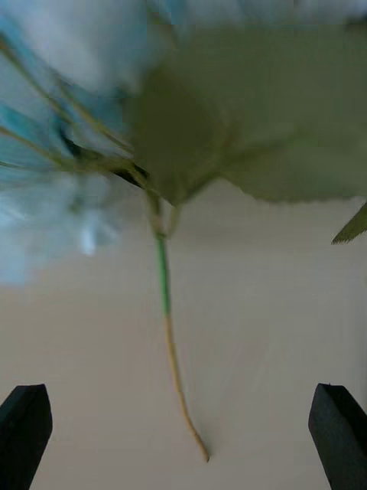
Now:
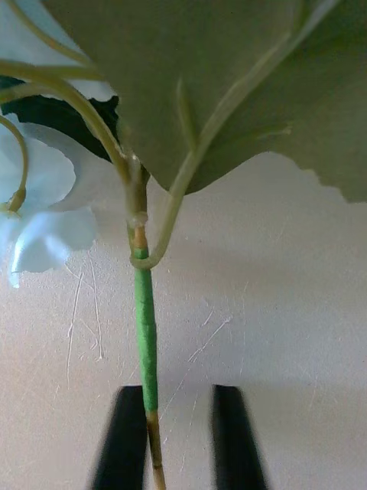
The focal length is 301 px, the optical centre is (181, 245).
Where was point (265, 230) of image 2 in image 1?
[221, 207]
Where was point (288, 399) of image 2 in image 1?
[240, 305]
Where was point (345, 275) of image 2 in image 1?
[268, 230]
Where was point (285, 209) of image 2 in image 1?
[232, 194]
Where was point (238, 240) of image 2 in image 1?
[205, 215]
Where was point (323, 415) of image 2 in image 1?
[260, 312]
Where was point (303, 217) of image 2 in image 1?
[242, 198]
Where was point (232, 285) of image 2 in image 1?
[203, 242]
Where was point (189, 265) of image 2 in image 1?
[177, 232]
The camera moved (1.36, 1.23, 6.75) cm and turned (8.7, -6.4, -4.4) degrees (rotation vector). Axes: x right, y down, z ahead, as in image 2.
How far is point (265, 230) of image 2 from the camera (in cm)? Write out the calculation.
Same point in image 1: (221, 207)
Lens distortion: small
Corrected for the turn = (221, 207) rotated by (-8.7, 6.4, 4.4) degrees = (257, 257)
Parallax in y = 257 - 230 = 27 px
Pixels from centre = 257 - 245 = 12 px
Depth = (focal length × move down - pixels from centre × move ahead) / parallax = (301 × 1.23 - 12 × 6.75) / 27 = (370.23 - 81) / 27 = 289.23 / 27 = 10.7 cm
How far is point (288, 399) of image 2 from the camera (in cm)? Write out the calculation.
Same point in image 1: (240, 305)
Lens distortion: small
Corrected for the turn = (240, 305) rotated by (-8.7, 6.4, 4.4) degrees = (272, 363)
Parallax in y = 363 - 399 = -36 px
Pixels from centre = 363 - 245 = 118 px
Depth = (focal length × move down - pixels from centre × move ahead) / parallax = (301 × 1.23 - 118 × 6.75) / (-36) = (370.23 - 796.5) / (-36) = -426.27 / (-36) = 11.8 cm
